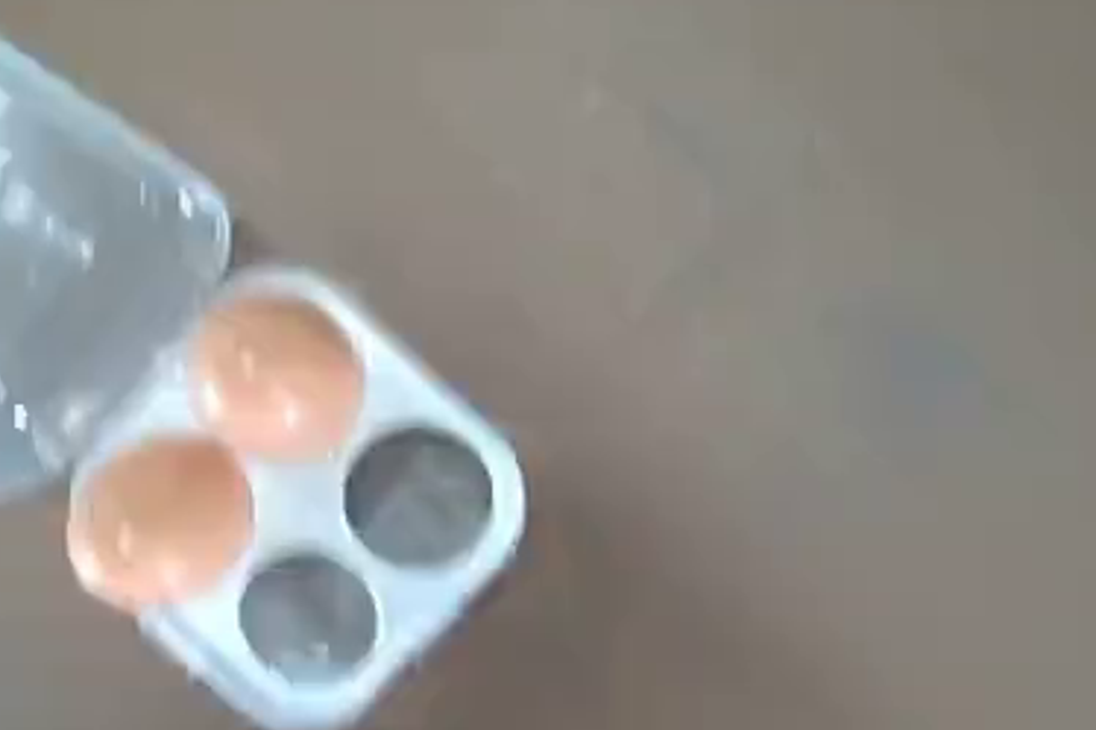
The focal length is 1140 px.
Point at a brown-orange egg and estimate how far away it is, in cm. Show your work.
Pixel: (276, 367)
Edge pixels: (194, 378), (361, 378)
Size in pixels = 361 - 194 = 167 px
Physical size ≈ 4.3 cm
Distance from the camera = focal length × physical size / size in pixels = 1140 × 4.3 / 167 = 29.4 cm
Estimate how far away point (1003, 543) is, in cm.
31.5
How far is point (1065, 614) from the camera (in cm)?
31.6
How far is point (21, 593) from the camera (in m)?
0.354
